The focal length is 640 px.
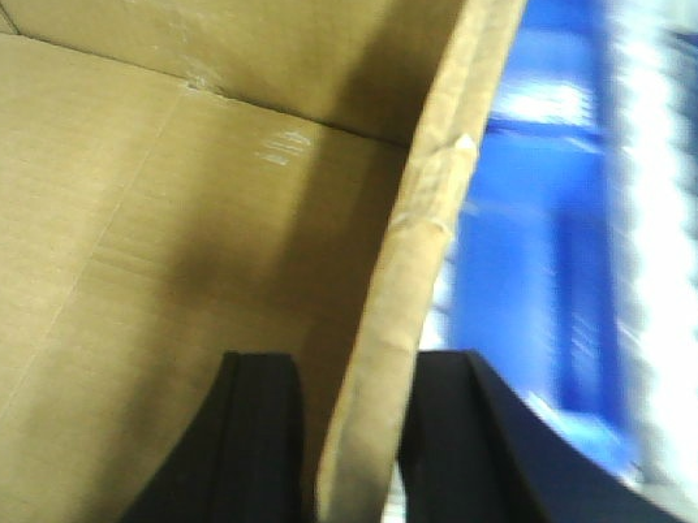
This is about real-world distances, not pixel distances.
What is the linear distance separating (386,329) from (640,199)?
1.074 feet

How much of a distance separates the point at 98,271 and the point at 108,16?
0.132 metres

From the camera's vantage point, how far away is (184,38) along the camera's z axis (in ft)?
1.037

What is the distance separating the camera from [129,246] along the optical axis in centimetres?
30.9

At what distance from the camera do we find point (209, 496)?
79 mm

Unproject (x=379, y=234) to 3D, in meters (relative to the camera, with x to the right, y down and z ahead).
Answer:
(0.016, -0.014, 0.325)

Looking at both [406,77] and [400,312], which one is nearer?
[400,312]

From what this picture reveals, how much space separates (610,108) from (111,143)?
307 millimetres

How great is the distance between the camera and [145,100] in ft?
1.135

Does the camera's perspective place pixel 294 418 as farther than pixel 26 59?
No

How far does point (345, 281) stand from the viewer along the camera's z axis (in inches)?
12.19

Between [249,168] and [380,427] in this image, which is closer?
[380,427]

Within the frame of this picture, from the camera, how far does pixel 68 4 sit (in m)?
0.326

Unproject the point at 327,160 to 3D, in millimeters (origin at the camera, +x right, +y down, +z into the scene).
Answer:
(-11, -53, 331)

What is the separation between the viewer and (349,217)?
32.3 centimetres

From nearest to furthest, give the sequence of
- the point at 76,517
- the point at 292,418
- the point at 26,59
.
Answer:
the point at 292,418
the point at 76,517
the point at 26,59

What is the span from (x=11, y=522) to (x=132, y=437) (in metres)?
0.054

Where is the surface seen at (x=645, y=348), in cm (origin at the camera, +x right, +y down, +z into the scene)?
(15.3, 4.5, 34.1)

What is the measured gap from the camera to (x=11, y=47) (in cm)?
36.8

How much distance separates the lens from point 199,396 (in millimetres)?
288

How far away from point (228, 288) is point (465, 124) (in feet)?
0.656

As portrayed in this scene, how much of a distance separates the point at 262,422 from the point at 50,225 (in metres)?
0.265

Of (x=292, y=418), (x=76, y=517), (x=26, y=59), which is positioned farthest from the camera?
(x=26, y=59)
